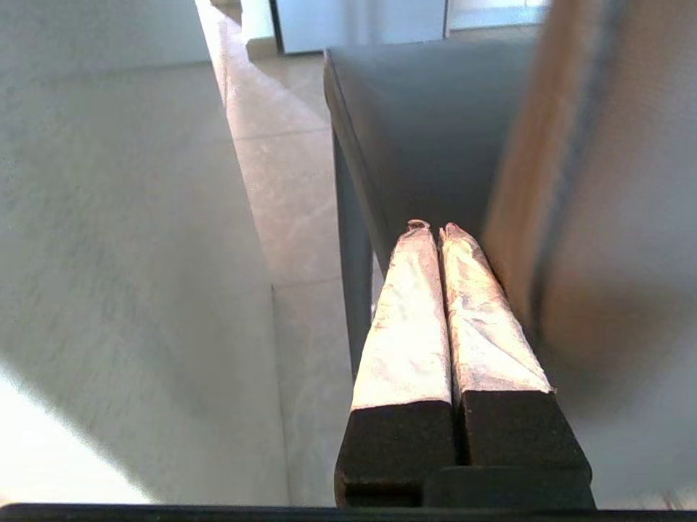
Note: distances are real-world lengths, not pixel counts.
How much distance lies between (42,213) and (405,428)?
0.583 ft

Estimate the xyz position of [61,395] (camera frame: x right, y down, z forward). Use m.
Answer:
(-0.110, 0.052, 0.191)

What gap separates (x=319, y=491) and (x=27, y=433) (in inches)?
24.42

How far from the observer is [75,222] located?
0.22 metres

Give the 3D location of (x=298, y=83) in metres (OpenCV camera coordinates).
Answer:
(-0.167, -0.618, 1.667)

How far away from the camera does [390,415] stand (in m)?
0.08

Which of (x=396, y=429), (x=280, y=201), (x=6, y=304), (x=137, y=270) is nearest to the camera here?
(x=396, y=429)

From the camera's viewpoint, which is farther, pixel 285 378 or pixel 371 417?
pixel 285 378

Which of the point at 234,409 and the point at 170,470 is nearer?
the point at 170,470

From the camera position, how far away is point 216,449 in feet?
1.35

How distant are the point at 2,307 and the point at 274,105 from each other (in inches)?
59.17

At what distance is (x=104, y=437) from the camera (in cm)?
22.2

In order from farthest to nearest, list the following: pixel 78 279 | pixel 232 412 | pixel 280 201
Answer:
pixel 280 201
pixel 232 412
pixel 78 279

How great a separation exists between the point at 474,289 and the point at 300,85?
66.17 inches

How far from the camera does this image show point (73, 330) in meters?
0.21

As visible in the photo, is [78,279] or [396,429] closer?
[396,429]

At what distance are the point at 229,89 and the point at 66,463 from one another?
5.293ft

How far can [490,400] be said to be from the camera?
80 mm

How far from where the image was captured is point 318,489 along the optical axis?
0.72 meters

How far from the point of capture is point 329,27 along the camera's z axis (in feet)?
5.70

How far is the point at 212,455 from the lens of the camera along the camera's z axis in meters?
0.39

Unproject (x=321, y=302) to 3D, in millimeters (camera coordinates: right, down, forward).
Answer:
(-53, 87, 988)

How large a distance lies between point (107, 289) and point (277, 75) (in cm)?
161.9
